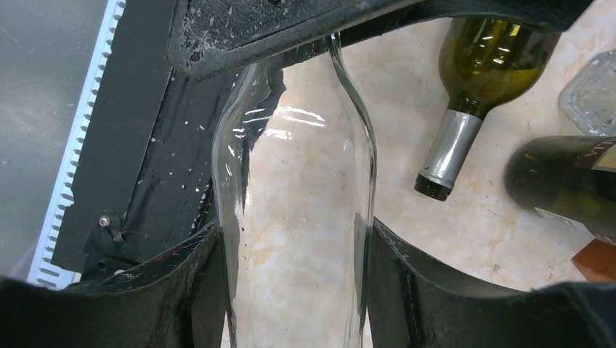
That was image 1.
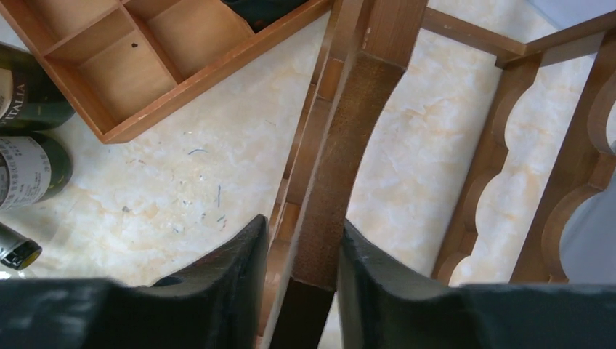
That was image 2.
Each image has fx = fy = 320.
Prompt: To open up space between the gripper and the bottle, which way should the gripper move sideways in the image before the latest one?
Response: left

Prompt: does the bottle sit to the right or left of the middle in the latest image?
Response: left

